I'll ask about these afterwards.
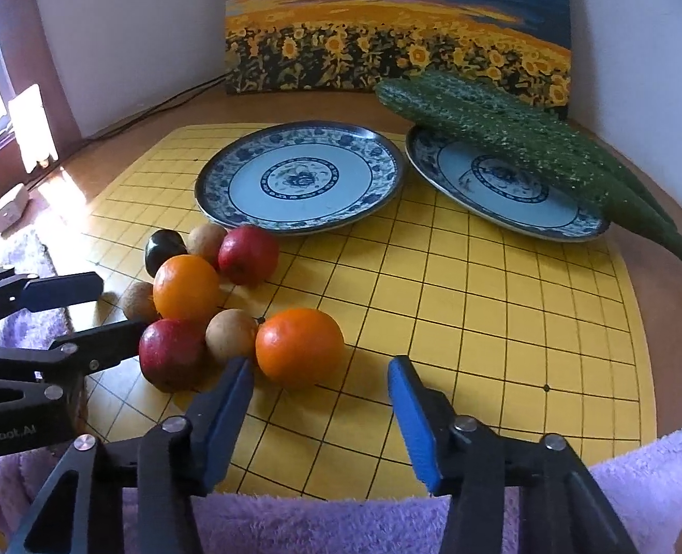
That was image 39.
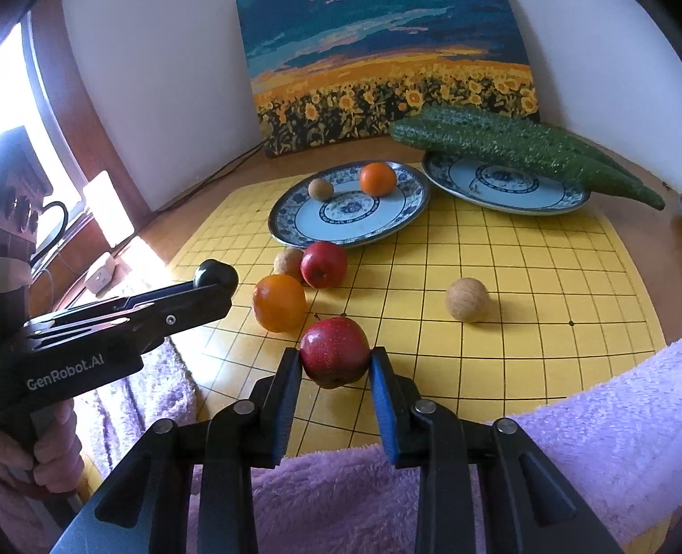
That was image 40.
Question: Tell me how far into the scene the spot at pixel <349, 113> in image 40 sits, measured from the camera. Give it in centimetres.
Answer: Roughly 39.5 cm

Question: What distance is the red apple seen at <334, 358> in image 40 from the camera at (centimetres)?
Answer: Roughly 10.6 cm

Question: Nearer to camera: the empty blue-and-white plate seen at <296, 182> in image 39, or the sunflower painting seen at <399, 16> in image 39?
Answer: The empty blue-and-white plate

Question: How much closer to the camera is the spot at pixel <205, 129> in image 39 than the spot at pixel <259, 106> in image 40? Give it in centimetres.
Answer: 10.5 cm

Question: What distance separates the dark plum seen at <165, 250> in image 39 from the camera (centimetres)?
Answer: Roughly 15.3 cm

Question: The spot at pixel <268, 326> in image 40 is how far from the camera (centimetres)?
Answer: Roughly 15.7 cm

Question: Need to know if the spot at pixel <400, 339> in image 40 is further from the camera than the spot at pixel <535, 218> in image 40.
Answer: No

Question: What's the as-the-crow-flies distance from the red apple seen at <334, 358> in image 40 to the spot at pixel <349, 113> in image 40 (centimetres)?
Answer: Roughly 41.7 cm

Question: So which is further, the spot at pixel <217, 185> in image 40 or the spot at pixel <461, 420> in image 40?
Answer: The spot at pixel <217, 185> in image 40

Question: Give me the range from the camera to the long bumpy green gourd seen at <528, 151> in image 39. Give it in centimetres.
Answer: Roughly 17.9 cm

